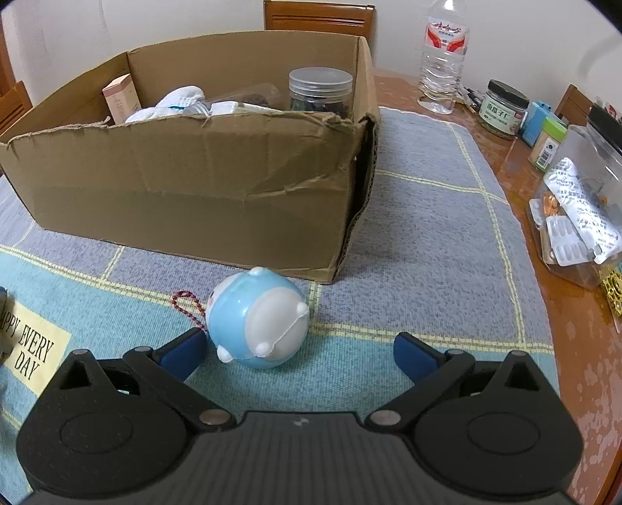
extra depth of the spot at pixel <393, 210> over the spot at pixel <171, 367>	11.6 centimetres
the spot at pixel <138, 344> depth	14.7 centimetres
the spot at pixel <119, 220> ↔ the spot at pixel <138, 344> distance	7.8 centimetres
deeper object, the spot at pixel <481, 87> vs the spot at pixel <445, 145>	the spot at pixel <481, 87>
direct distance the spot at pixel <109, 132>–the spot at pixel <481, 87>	125.9 centimetres
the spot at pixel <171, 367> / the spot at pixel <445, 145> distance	33.7 centimetres
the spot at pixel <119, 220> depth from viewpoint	15.4 centimetres
